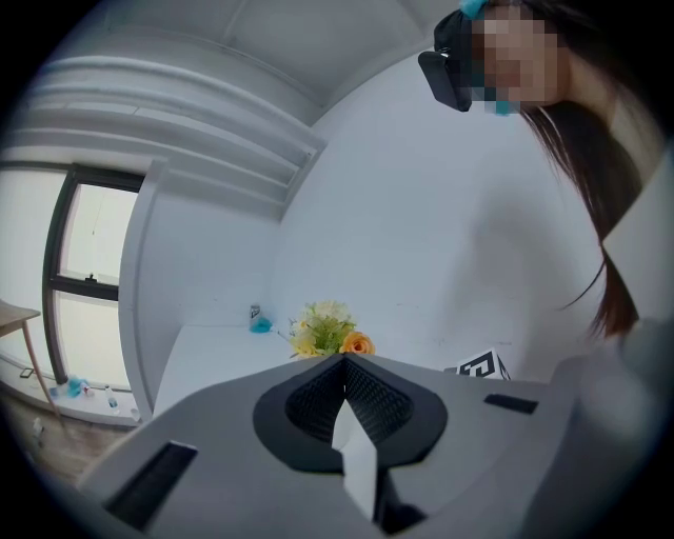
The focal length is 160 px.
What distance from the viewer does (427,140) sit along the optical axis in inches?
16.22

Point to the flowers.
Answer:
(328, 330)

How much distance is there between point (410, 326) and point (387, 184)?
48.0cm

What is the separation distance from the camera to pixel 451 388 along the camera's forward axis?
0.056m

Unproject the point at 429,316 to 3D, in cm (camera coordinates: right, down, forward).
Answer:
(23.8, 11.7, 38.3)

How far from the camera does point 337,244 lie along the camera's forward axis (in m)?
0.656

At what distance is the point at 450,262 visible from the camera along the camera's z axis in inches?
14.15

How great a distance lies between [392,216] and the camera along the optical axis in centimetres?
49.3

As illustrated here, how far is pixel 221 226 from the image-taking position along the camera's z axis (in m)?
0.832

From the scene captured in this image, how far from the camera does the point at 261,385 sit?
62mm

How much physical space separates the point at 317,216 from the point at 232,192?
60.7cm

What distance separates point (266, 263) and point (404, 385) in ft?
3.797

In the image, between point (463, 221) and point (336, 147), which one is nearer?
point (463, 221)

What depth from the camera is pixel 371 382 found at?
72 millimetres

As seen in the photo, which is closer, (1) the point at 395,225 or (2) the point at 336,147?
(1) the point at 395,225

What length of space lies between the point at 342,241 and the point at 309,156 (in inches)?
27.04

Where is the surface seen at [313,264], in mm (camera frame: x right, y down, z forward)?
(-126, -38, 759)

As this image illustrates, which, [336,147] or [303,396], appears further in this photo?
[336,147]
